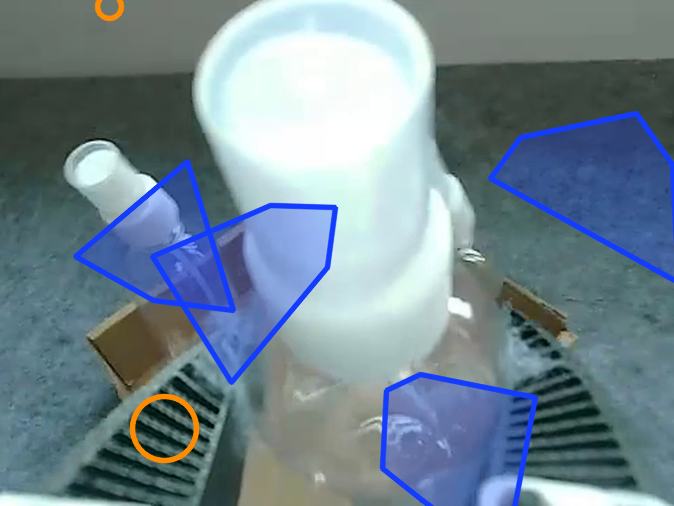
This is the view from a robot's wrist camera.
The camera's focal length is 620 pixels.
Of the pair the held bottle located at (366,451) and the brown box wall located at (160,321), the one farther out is the brown box wall.
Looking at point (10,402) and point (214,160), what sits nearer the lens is point (10,402).
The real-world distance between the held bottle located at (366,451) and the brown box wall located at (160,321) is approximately 6.5 inches.
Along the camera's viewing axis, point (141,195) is 8.1 inches out.
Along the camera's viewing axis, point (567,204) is 13.9 inches out.
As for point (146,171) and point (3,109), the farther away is point (3,109).
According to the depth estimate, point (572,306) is 12.2 inches from the camera.
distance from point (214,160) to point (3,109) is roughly 8.2 inches
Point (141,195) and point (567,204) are 9.6 inches apart.
